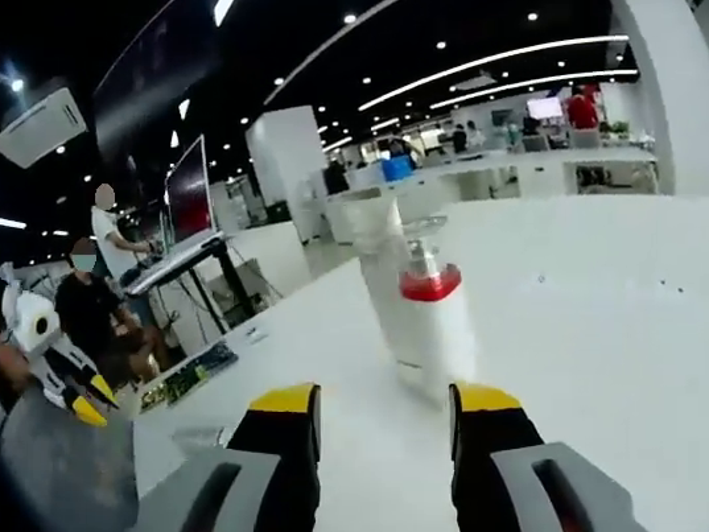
At what distance from the camera does the tall tube located at (372, 246) appear? Tell me briefly.
The tall tube located at (372, 246) lies at roughly 21.5 centimeters from the camera.
At what distance from the camera does the pump bottle located at (429, 312) appear? Tell me briefly.
The pump bottle located at (429, 312) lies at roughly 17.8 centimeters from the camera.
At what distance from the camera does pixel (182, 367) appear? Tell me briefly.
Pixel (182, 367) lies at roughly 43.7 centimeters from the camera.
At what distance from the camera does pixel (536, 287) appear? Tell me briefly.
Pixel (536, 287) lies at roughly 33.8 centimeters from the camera.
At what distance from the camera does pixel (316, 196) appear? Tell me briefly.
Pixel (316, 196) lies at roughly 433.0 centimeters from the camera.
At what distance from the camera does pixel (370, 97) appear? Tell me briefly.
Pixel (370, 97) lies at roughly 477.5 centimeters from the camera.
How far is pixel (297, 77) from where the picture was taken? Tell me briefly.
The distance from the camera to pixel (297, 77) is 355.4 centimeters.
